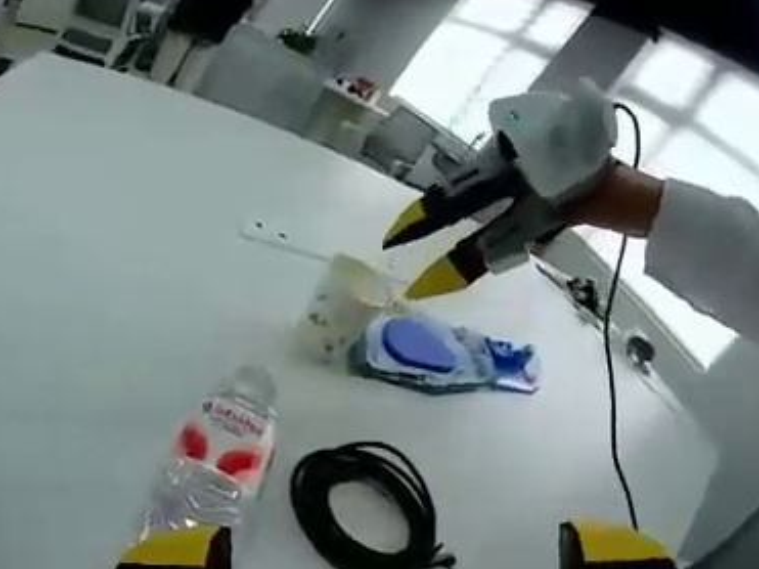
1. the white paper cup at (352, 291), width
About 55 millimetres across.
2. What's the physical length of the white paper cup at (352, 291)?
Around 98 millimetres long.
